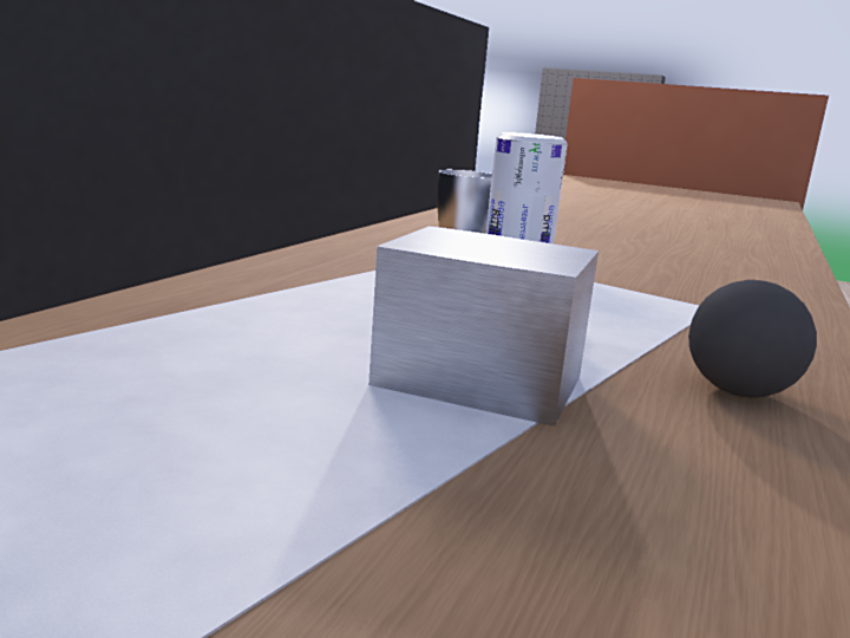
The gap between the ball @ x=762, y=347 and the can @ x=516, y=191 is 10.0 in.
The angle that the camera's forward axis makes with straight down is 73 degrees.
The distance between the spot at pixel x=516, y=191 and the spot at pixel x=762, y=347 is 12.8 in.
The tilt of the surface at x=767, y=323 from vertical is 30 degrees.
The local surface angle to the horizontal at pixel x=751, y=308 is 48 degrees.
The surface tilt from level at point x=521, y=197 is 90 degrees.
